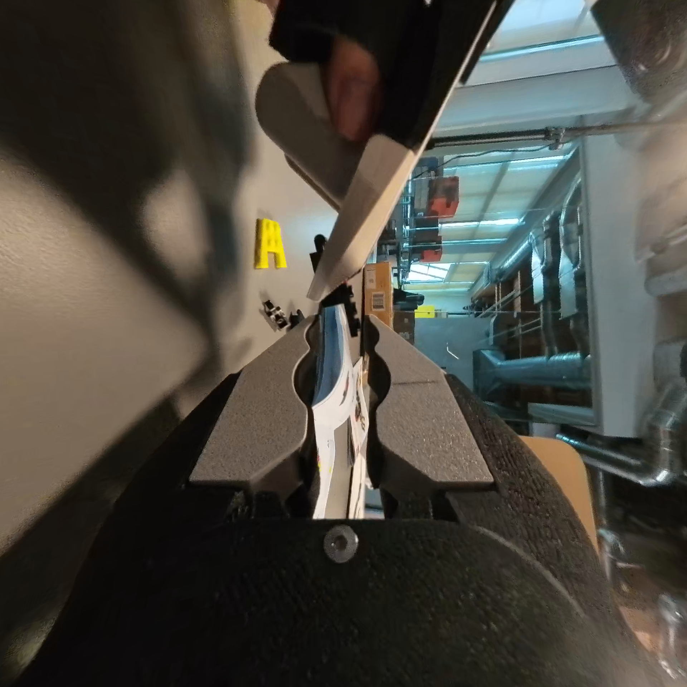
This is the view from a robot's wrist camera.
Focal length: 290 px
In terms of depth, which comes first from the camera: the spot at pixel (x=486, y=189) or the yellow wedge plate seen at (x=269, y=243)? The yellow wedge plate seen at (x=269, y=243).
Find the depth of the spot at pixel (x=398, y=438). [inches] Approximately 2.9 in.
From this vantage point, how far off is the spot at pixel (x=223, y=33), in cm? Approximately 11.5 cm.
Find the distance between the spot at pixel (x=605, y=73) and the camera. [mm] Approximately 2560 mm.
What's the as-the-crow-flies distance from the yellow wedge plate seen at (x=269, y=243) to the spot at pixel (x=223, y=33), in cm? Approximately 8.1 cm.
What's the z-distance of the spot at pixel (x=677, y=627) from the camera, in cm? Approximately 194.6 cm.
